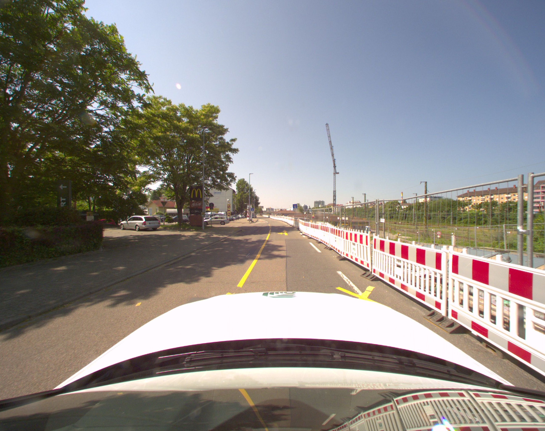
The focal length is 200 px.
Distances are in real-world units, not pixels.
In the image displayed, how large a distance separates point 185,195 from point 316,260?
72.7 ft

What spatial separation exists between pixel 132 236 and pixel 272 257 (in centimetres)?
1247

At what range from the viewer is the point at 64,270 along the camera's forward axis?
18.4 ft

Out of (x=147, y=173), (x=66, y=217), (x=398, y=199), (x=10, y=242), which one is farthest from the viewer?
(x=147, y=173)

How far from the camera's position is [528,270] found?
1034 cm

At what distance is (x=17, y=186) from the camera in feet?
30.4

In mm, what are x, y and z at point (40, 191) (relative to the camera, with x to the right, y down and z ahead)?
(-11404, -1088, 9861)

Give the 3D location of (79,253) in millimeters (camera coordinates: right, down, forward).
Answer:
(-7278, 1423, 7545)

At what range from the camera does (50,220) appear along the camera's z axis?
721cm

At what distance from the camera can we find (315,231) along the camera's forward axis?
12509 mm

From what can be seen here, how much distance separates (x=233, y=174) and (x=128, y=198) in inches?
565

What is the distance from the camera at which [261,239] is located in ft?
45.3

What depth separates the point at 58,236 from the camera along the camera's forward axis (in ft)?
22.3

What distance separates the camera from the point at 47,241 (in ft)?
21.2

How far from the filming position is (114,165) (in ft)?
30.5

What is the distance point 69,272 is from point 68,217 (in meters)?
3.64

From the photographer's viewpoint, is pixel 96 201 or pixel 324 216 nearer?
pixel 324 216

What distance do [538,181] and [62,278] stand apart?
867cm

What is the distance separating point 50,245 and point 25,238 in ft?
2.48

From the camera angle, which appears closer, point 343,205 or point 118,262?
point 118,262

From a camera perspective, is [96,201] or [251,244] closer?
[251,244]

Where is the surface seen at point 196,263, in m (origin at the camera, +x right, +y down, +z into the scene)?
(-2.65, 1.61, 6.78)

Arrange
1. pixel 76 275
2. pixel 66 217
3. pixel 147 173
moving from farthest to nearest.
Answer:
pixel 147 173 → pixel 66 217 → pixel 76 275
